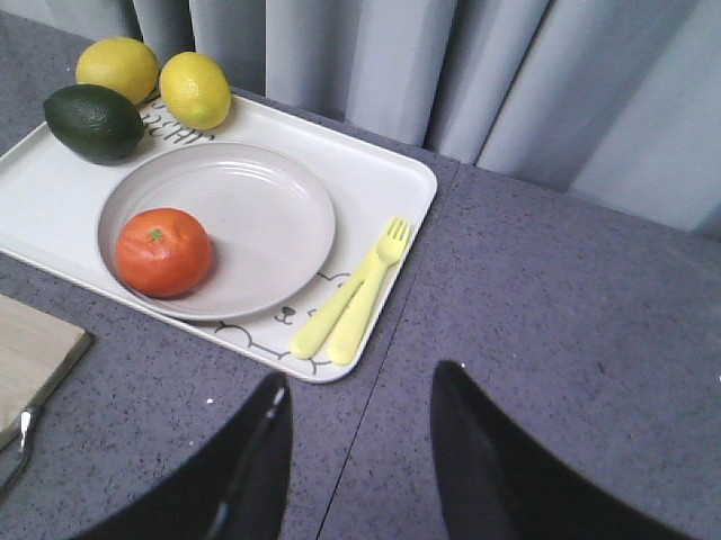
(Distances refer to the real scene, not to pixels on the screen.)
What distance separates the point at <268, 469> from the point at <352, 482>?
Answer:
About 12.6 in.
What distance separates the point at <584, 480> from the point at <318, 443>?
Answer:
About 13.6 in.
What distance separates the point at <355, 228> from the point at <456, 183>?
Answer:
About 5.0 in.
